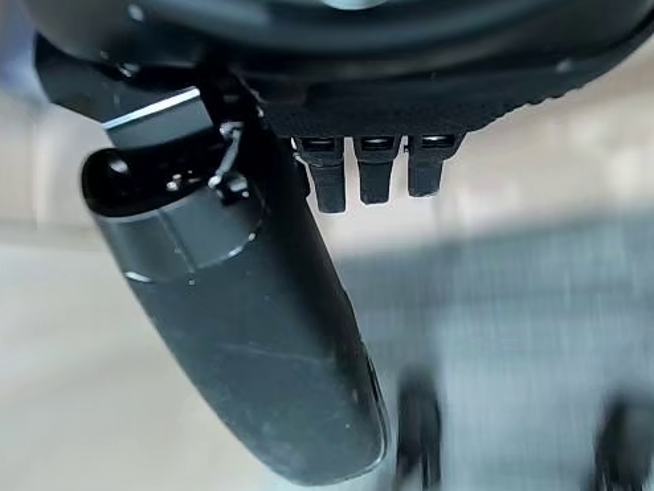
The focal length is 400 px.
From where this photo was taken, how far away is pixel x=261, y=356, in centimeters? 6.9 cm
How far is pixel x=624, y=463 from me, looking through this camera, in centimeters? 46.7 cm
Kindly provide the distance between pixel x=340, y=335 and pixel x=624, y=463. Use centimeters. 57.6 cm
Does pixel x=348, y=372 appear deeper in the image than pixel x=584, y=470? No
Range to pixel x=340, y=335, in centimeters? 7.4 cm
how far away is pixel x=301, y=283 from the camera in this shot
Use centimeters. 6.6 cm
